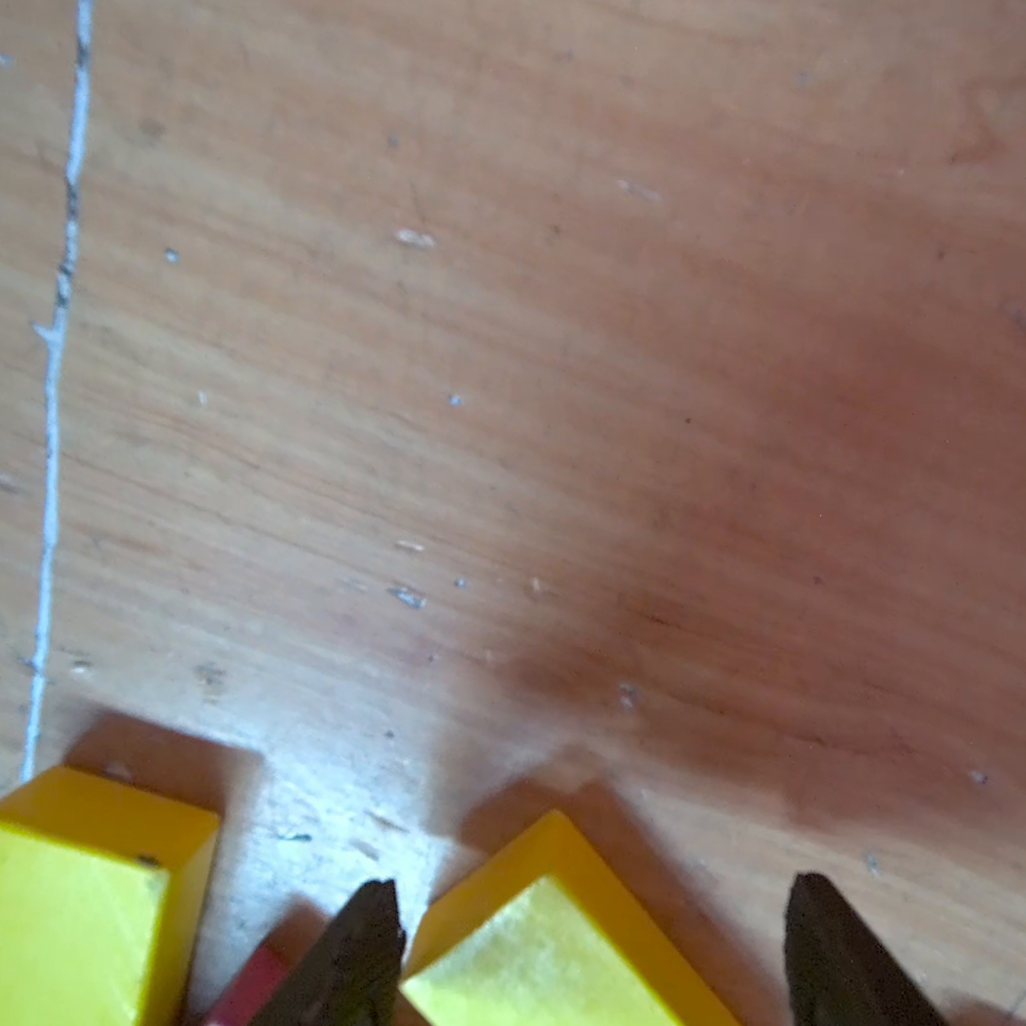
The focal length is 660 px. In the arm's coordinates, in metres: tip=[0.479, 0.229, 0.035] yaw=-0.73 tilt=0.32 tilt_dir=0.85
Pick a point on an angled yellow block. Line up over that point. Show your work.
Angled yellow block: at (571, 1005)
Spot straight below the gripper: (604, 892)
Gap right in the image ≈ -0.004 m
Gap up in the image ≈ -0.016 m
Image right, in the arm's axes = (cos(yaw), sin(yaw)) = (cos(-0.73), sin(-0.73)) = (0.745, -0.667)
Image up, in the arm's axes = (-sin(yaw), cos(yaw)) = (0.667, 0.745)
Move = gap right × image right + gap up × image up = -0.004 × (0.745, -0.667) + (-0.016) × (0.667, 0.745) = (-0.014, -0.009) m
New position = tip + move = (0.479, 0.229) + (-0.014, -0.009) = (0.465, 0.220) m
Length of the move = √((-0.014)² + (-0.009)²) = 0.017 m
Lined up before the move (within 0.02 m)? 0.017 < 0.02, so yes
